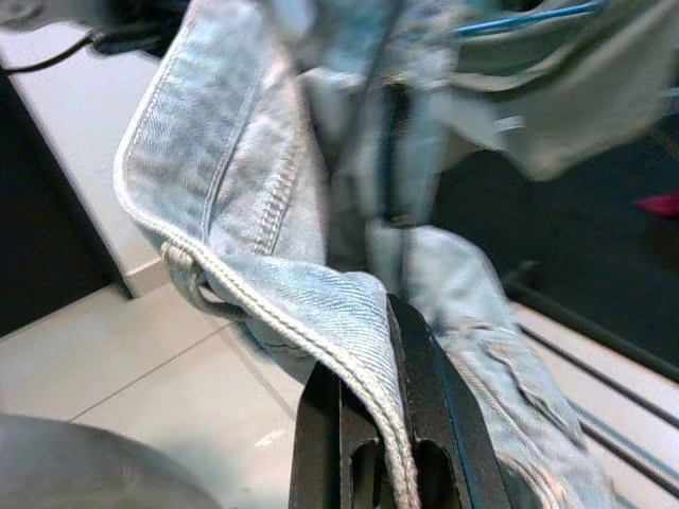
The actual distance between pixel column 477, row 453 and pixel column 251, row 291 is close to 45 mm.
From where the picture was taken, pixel column 663, row 469 is about 723 mm away.
The camera's distance to pixel column 251, row 291 comes out to 76 mm.
Judging by eye, pixel column 524, row 92 is 512 mm from the camera.
In this image, the depth of pixel column 466, row 111 is roughly 536 mm.
Out of pixel column 528, row 112 and pixel column 477, row 453, the one further from the camera is pixel column 528, row 112.
As the crow flies, pixel column 528, row 112 to pixel column 663, row 469 is 667 mm.
Pixel column 467, row 448 is at a depth of 63 mm.
